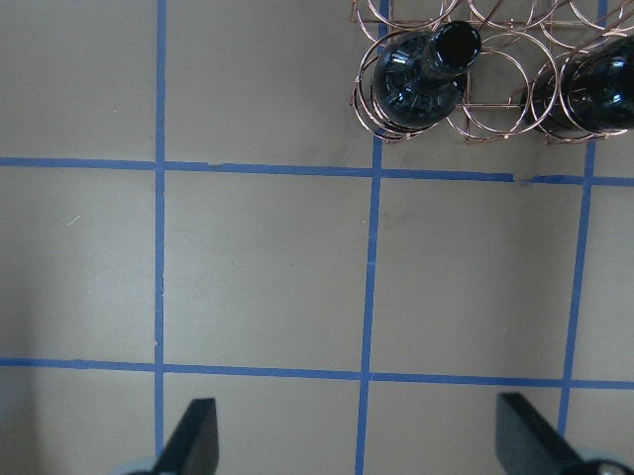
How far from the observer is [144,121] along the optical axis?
20.32 inches

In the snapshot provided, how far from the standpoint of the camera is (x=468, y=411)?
0.552 m

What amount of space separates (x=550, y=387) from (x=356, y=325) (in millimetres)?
245

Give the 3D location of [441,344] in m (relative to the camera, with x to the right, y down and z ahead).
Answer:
(0.140, 0.131, 0.543)

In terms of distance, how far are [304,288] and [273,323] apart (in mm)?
56

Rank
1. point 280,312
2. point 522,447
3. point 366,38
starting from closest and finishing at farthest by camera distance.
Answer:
1. point 522,447
2. point 366,38
3. point 280,312

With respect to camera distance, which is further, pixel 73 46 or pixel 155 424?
pixel 155 424

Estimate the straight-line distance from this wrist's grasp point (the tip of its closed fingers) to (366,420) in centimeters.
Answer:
43.1

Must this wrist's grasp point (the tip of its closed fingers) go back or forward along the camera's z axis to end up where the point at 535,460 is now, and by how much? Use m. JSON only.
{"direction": "back", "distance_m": 0.041}

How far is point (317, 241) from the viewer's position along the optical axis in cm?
53.1

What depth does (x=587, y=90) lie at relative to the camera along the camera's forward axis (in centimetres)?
37.0

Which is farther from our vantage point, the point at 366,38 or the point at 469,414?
the point at 469,414

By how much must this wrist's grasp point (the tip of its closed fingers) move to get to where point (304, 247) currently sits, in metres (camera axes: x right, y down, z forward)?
(-0.032, -0.044, 0.372)

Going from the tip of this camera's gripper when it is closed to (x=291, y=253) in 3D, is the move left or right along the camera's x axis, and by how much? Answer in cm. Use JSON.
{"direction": "left", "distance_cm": 4.7}

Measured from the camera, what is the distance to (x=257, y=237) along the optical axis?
531 millimetres

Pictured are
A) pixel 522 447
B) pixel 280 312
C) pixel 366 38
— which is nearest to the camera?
pixel 522 447

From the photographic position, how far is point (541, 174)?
1.701 ft

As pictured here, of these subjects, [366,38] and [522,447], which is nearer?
[522,447]

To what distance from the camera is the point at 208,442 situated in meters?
0.135

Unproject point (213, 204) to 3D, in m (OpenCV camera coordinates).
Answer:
(-0.126, -0.035, 0.526)

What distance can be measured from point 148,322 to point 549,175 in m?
0.495

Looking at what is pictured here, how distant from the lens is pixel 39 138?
1.705ft

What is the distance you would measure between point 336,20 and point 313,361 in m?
0.391

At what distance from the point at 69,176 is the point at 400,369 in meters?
0.447

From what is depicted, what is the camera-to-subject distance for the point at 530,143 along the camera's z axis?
51.5 cm

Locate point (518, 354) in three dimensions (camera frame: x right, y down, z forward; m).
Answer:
(0.232, 0.143, 0.543)

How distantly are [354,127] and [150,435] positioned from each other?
44.6 cm
